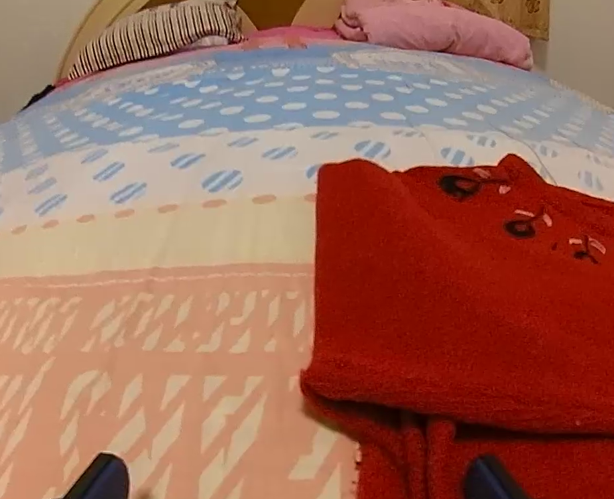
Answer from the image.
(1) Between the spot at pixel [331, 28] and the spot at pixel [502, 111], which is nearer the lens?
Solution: The spot at pixel [502, 111]
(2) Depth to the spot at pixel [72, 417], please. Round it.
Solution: 13 cm
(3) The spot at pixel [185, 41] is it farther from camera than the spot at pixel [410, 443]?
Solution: Yes
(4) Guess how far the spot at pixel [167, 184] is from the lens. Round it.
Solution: 29 cm
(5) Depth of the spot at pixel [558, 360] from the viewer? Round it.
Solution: 12 cm
